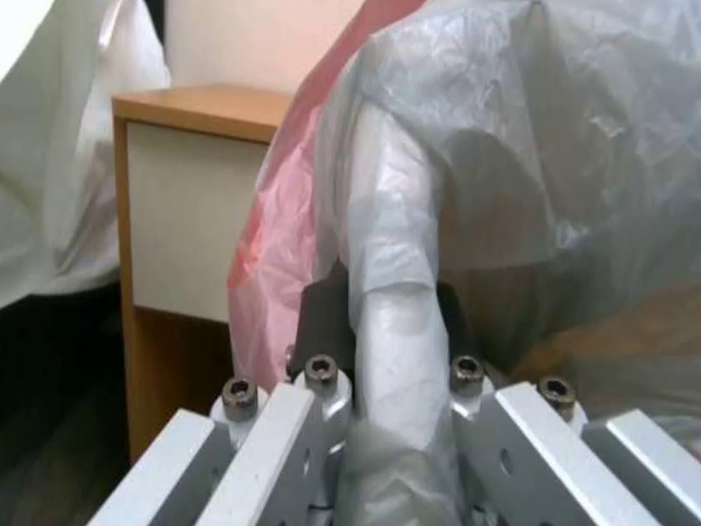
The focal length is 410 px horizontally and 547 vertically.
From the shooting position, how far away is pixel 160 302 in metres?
0.420

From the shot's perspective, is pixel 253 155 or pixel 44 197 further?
pixel 253 155

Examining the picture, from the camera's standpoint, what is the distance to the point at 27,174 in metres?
0.246

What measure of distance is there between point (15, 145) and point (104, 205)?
0.746 ft

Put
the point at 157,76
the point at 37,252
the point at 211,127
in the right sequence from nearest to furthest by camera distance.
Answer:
the point at 37,252 < the point at 211,127 < the point at 157,76

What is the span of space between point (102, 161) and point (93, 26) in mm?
285

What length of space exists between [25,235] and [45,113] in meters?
0.081

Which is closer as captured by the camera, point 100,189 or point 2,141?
point 2,141

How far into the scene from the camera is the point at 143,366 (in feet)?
1.491

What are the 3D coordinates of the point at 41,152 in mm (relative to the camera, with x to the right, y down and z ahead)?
(-190, -51, 240)

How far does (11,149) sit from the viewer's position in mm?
232

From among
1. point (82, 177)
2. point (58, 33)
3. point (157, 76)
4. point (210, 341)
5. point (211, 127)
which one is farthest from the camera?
point (210, 341)

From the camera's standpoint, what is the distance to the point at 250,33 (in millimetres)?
653

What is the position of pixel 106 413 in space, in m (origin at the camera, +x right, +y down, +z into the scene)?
(-0.414, 0.192, 0.666)

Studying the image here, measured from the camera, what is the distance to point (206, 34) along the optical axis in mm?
655

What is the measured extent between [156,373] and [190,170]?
0.217 meters

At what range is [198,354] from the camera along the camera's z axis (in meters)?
0.630

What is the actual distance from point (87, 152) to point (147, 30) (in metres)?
0.235

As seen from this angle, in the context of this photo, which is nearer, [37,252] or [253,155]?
[37,252]

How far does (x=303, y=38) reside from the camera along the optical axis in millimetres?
654

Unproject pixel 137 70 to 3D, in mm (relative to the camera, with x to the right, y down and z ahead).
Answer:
(-290, -197, 541)

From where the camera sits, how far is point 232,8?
25.38 inches

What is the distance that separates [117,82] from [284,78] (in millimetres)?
262
